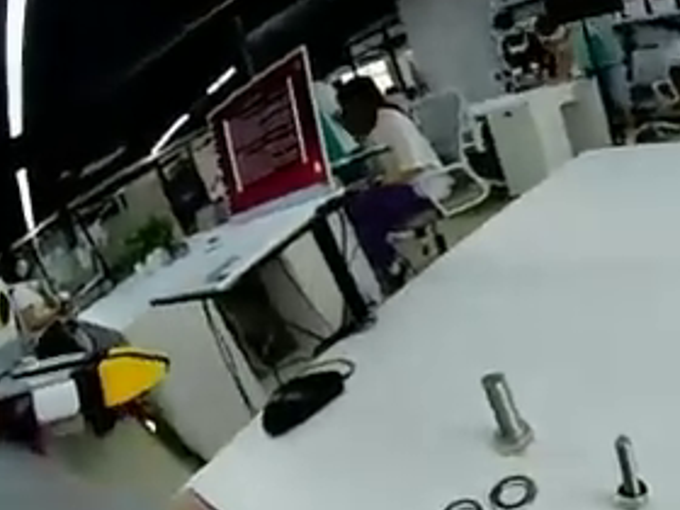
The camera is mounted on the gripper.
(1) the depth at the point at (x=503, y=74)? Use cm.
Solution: roughly 528 centimeters
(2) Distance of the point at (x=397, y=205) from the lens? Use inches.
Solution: roughly 100 inches
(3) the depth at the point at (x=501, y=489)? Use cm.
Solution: roughly 34 centimeters
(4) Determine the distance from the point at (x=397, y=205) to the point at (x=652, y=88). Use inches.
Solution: roughly 139 inches
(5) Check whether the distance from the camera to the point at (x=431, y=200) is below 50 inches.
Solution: no
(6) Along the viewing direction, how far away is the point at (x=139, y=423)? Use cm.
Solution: roughly 343 centimeters
